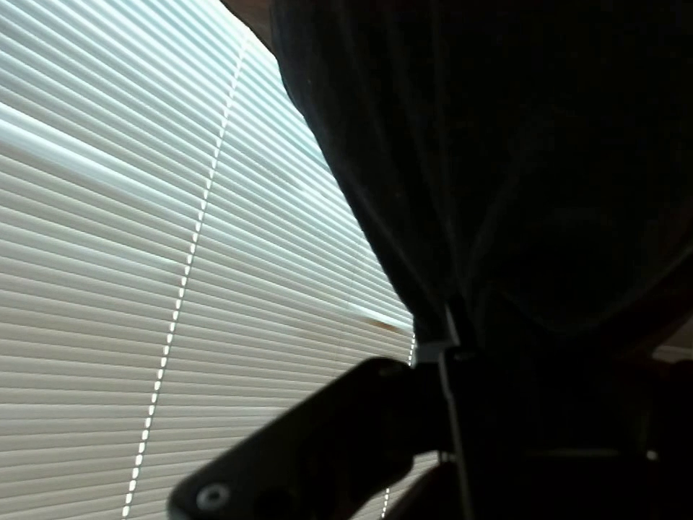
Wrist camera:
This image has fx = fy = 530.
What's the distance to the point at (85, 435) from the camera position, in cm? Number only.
77.2
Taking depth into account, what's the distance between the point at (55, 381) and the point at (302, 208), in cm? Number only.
57.8
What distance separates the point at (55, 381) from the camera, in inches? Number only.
28.7
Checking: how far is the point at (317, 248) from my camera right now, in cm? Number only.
121.5
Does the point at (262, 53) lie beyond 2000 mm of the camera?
no
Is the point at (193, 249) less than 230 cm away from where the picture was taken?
yes
